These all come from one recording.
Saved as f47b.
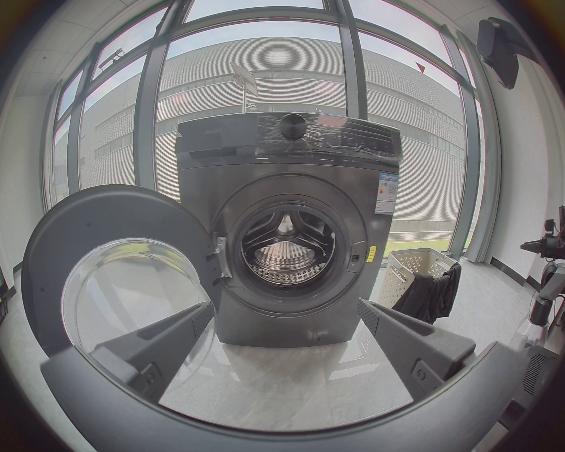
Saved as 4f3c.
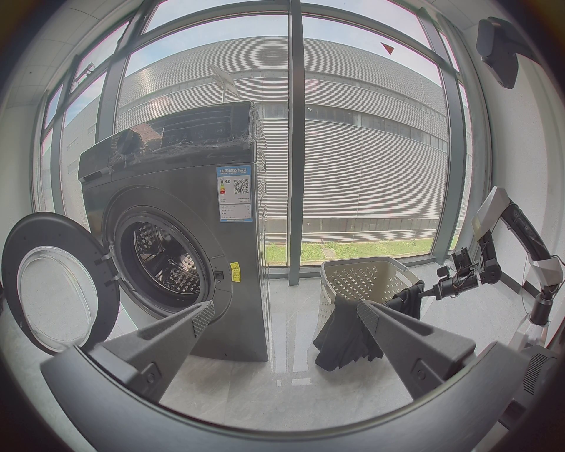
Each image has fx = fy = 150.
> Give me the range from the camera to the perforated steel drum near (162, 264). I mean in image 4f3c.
~0.547 meters
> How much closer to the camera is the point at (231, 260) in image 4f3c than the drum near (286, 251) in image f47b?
0.406 meters
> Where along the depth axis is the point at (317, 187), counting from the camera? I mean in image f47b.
~0.357 meters
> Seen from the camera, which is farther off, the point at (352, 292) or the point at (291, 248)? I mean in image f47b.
the point at (291, 248)
